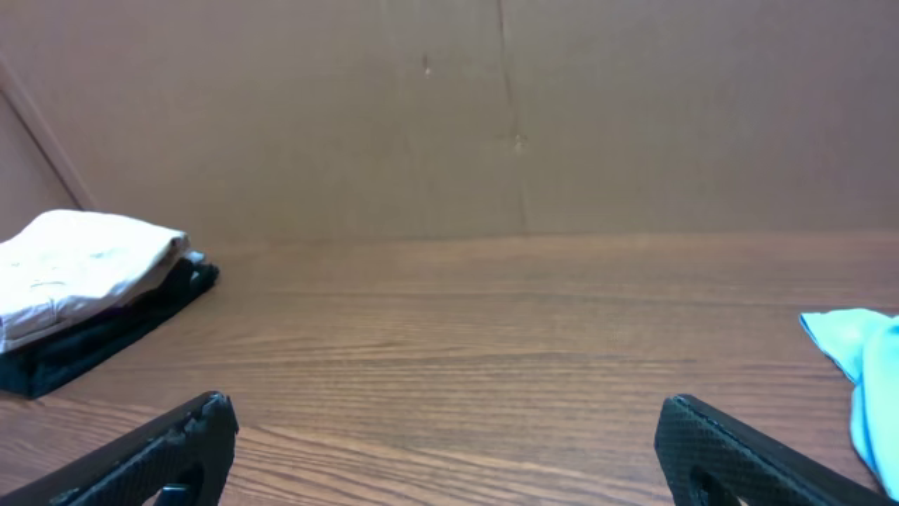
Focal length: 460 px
Measure the gap from the fingertips to the light-blue garment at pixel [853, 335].
1: 23.8 centimetres
2: 41.1 centimetres

2: 41.1 centimetres

